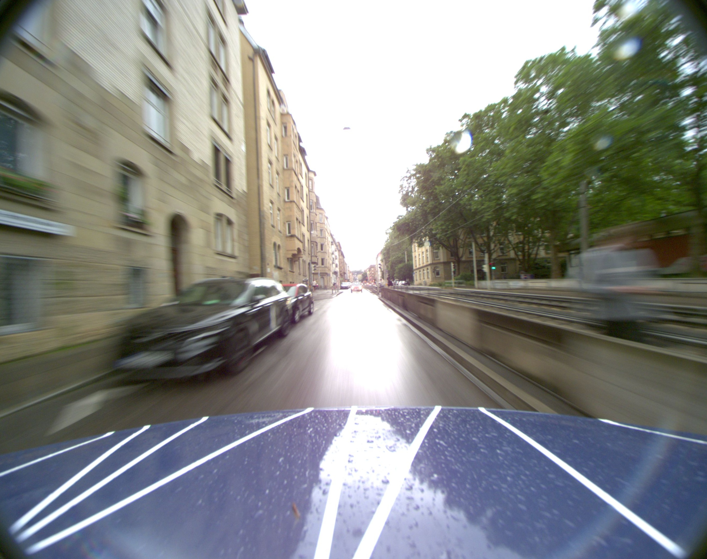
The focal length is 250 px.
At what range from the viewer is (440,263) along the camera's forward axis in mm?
52728

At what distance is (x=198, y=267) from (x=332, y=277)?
57.8 metres

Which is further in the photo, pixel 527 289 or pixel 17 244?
pixel 527 289

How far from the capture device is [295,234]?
2433cm

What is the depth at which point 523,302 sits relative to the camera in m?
12.9

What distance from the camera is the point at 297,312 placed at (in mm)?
9361

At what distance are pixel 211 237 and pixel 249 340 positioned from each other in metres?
8.86

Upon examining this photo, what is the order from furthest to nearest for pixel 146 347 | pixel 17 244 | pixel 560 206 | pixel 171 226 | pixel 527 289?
pixel 560 206
pixel 527 289
pixel 171 226
pixel 17 244
pixel 146 347

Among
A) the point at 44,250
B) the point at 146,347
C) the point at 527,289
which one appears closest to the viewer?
the point at 146,347

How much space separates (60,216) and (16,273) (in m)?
2.20

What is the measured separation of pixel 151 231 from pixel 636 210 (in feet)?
121

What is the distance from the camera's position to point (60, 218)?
5.65 m

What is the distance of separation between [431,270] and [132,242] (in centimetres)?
5260

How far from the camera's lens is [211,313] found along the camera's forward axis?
4.40 metres

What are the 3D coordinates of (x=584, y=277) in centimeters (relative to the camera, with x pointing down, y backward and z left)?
(-5, -267, -247)

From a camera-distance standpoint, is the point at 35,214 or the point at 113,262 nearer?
the point at 35,214

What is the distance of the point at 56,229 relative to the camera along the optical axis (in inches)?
216

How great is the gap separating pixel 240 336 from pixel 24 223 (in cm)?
505

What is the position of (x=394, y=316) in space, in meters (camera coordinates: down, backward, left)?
(1.37, -9.93, -1.59)

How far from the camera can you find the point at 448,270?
5219cm

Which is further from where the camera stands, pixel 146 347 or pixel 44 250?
pixel 44 250

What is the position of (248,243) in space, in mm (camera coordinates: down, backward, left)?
(-2885, -18323, 7854)

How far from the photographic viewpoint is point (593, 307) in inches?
104
